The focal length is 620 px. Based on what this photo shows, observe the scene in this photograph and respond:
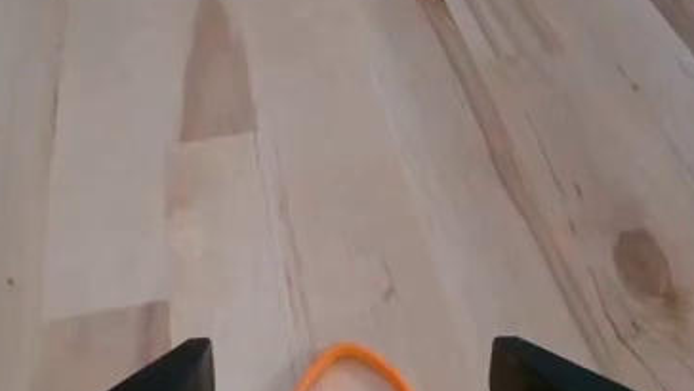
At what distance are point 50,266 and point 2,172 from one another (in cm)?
5.4

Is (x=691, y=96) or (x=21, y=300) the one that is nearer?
(x=21, y=300)

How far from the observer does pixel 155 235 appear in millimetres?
215

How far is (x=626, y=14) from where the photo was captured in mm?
287

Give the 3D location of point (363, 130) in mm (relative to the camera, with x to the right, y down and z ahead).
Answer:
(6, -25, 245)

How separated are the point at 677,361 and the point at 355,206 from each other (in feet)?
0.37

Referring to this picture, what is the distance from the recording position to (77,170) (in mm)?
235

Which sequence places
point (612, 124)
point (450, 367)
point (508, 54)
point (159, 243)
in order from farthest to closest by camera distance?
point (508, 54) > point (612, 124) > point (159, 243) > point (450, 367)

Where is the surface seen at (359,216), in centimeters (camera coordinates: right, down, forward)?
(0.4, 0.8, 21.9)

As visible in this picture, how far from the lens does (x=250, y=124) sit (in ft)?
0.81

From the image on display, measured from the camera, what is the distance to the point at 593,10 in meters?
0.29

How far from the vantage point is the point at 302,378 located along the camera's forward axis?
7.11 inches

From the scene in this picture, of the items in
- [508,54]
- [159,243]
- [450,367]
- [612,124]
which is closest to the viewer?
[450,367]

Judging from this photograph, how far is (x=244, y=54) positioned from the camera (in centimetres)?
27.5

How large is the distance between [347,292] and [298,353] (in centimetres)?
2.6

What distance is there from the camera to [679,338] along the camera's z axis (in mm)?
189

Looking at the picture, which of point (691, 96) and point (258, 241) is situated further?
point (691, 96)

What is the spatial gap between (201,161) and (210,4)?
9.9cm

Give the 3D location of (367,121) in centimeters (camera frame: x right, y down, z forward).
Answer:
(0.7, -2.9, 24.8)

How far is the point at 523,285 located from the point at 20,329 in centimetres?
16.5

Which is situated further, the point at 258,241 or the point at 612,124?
the point at 612,124

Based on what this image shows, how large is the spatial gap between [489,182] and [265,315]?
94 mm

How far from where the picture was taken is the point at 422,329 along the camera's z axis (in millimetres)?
191
